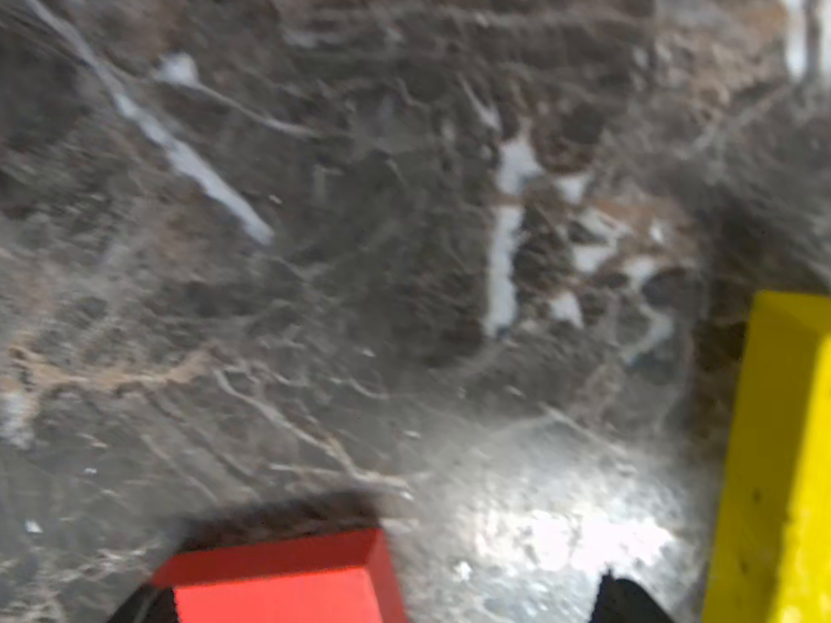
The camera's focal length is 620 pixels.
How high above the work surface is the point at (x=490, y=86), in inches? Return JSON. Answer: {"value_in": 0.0}
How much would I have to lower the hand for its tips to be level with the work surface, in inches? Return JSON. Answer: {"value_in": 1.7}
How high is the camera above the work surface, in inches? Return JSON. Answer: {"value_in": 5.0}
